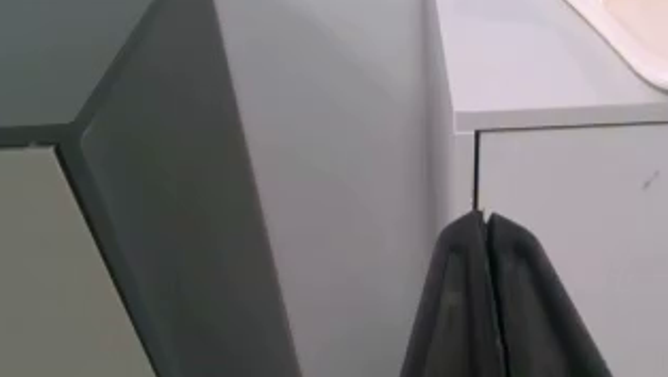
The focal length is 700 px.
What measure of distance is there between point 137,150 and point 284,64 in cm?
23.2

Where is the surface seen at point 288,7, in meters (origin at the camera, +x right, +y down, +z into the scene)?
(-0.033, -0.142, 0.581)

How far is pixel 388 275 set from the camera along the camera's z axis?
73.2 cm

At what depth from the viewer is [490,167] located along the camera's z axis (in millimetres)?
347

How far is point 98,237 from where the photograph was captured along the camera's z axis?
36.8cm

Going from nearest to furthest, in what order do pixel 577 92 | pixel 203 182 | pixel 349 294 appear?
pixel 577 92 < pixel 203 182 < pixel 349 294

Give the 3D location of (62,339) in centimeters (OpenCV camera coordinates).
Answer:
(-15.6, 8.9, 42.2)

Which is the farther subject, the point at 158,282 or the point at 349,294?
the point at 349,294

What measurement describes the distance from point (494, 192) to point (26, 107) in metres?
0.230

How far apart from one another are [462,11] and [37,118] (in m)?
0.230

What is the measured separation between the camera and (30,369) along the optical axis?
0.439 metres

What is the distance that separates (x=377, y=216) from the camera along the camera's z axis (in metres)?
0.686

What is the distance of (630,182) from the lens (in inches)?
13.48

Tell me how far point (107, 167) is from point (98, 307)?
88 millimetres

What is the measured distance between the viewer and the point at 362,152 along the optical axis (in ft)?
2.117

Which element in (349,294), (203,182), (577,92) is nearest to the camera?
(577,92)

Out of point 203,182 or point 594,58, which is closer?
point 594,58

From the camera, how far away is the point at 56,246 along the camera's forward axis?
0.377 m

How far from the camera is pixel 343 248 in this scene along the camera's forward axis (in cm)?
71.4

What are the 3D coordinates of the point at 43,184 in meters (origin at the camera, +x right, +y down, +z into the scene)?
(-0.136, -0.001, 0.354)

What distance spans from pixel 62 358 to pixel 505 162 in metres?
0.286

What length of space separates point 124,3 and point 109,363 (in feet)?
0.703

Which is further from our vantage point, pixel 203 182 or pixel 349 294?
pixel 349 294
